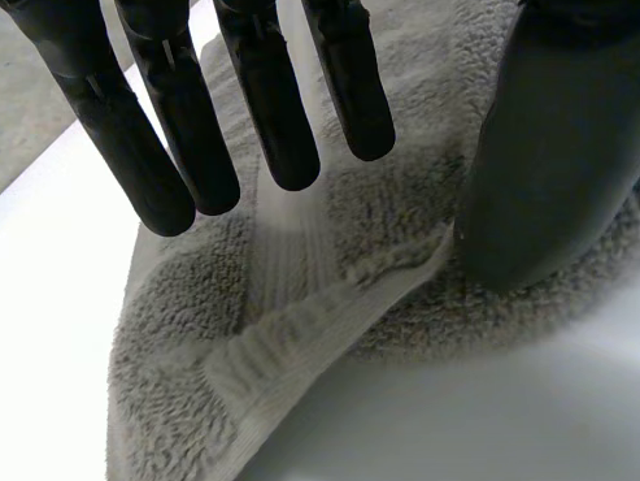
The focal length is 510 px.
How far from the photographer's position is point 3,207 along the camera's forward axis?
1.755 feet

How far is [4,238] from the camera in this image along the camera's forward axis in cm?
47.8

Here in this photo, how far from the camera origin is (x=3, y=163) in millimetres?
573

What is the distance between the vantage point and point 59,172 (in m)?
0.523
